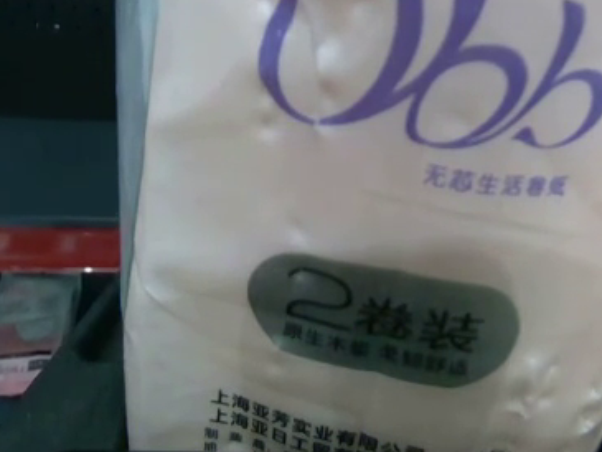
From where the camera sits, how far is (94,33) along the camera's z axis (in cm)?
50.1

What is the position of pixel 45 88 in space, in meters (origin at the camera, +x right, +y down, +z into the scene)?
(-0.245, -0.133, 0.526)

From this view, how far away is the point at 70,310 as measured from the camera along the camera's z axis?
0.825 meters

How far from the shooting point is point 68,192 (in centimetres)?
47.6

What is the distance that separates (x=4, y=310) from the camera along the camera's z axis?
82.4cm

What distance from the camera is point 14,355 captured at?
78.3 cm

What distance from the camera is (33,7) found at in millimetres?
483

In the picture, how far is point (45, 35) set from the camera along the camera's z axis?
1.633 ft

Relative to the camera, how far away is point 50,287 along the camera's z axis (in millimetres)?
846

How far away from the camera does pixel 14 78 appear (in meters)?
0.518
